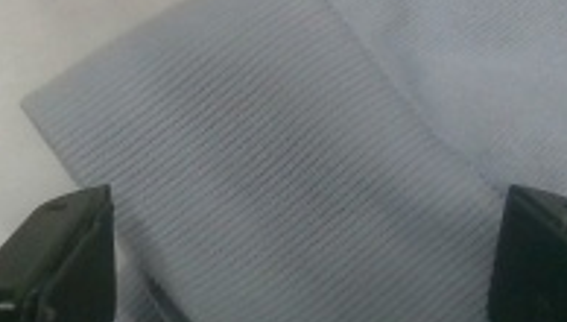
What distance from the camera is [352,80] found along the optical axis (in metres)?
0.126

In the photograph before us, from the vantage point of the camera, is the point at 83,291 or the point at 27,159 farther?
the point at 27,159

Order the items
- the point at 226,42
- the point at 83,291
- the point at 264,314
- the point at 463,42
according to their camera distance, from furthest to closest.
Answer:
the point at 463,42 > the point at 226,42 > the point at 264,314 > the point at 83,291

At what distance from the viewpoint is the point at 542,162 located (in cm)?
12.9

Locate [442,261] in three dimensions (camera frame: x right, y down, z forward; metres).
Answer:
(0.026, 0.017, 0.107)

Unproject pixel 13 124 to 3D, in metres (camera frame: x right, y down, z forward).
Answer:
(-0.063, -0.009, 0.145)

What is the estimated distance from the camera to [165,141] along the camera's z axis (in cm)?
11.4

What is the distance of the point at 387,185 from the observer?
113 millimetres

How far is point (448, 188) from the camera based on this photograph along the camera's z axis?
0.115 m

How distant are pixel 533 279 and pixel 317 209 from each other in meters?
0.037

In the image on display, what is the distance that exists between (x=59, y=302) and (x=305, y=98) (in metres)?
0.065

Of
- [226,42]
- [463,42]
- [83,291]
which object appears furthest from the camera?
[463,42]

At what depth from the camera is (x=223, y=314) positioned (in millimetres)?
98

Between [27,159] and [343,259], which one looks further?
[27,159]

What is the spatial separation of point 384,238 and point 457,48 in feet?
0.191

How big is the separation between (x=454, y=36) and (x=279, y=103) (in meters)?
0.052

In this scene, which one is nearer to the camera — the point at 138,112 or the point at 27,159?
the point at 138,112

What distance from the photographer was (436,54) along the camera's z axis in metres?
0.146

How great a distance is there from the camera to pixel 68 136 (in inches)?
4.41

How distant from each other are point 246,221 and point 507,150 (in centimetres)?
5.6

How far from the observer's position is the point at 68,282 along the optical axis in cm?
7.4

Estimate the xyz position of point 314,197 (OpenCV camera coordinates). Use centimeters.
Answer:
(0.5, 0.7, 11.2)

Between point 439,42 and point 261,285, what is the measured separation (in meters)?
0.076
